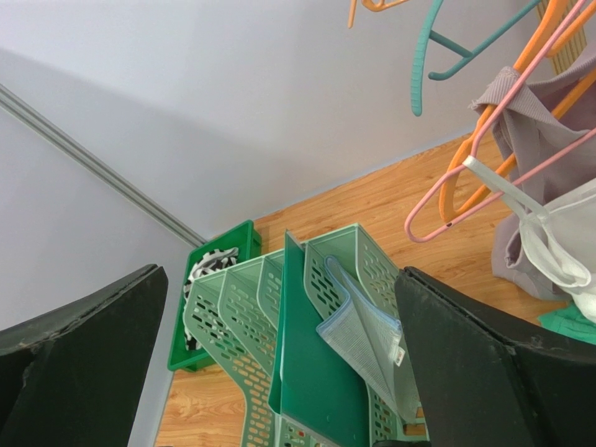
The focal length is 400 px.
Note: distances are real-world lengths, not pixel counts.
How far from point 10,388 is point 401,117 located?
913mm

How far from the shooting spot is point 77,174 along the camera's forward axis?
1.040 metres

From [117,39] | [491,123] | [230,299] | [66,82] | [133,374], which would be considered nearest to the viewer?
[133,374]

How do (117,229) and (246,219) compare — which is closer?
(117,229)

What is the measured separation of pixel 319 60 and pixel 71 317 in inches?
31.85

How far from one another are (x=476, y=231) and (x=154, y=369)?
0.845 m

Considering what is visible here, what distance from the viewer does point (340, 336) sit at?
524 millimetres

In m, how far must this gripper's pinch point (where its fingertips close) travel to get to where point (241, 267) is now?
0.509

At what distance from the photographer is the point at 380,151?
0.971 metres

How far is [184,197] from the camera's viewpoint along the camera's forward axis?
46.15 inches

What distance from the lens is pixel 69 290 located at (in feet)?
3.046

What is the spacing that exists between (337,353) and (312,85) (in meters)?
0.559

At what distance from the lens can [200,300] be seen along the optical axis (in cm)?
69.2

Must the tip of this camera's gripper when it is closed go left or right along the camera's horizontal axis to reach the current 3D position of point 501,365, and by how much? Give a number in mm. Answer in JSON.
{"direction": "right", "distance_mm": 46}

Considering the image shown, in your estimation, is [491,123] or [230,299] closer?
[491,123]

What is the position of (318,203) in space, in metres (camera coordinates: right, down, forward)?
(0.053, -0.054, 1.068)

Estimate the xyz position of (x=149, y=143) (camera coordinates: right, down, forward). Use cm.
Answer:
(-38.7, -20.7, 102.0)

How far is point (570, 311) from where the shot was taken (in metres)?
0.495

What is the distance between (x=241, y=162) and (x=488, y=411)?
0.999 m

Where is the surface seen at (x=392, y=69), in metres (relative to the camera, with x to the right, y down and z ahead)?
(0.189, -0.309, 0.811)

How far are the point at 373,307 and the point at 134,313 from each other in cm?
42.3

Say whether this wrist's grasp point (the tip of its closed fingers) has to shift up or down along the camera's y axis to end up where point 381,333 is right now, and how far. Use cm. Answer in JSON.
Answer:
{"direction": "down", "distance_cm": 12.2}

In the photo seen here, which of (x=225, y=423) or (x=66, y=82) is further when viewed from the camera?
(x=66, y=82)

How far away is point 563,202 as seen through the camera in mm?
364

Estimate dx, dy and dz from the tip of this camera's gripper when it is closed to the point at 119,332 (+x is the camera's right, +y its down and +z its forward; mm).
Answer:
(-40, 13, -45)

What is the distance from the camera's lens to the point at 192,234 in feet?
4.245

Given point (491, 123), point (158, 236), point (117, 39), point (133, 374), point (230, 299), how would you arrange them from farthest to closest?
point (158, 236), point (117, 39), point (230, 299), point (491, 123), point (133, 374)
